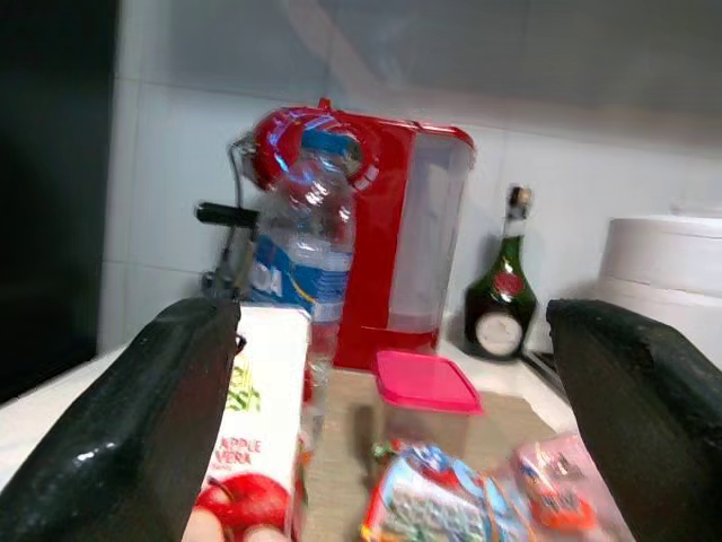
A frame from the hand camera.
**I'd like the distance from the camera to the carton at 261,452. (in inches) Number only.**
7.5

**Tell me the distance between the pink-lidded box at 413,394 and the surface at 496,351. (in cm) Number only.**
36.5

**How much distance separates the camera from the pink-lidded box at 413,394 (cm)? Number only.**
27.6

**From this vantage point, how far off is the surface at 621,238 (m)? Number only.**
0.537

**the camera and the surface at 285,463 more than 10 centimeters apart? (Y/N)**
Y

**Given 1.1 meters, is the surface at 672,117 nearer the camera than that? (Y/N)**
Y

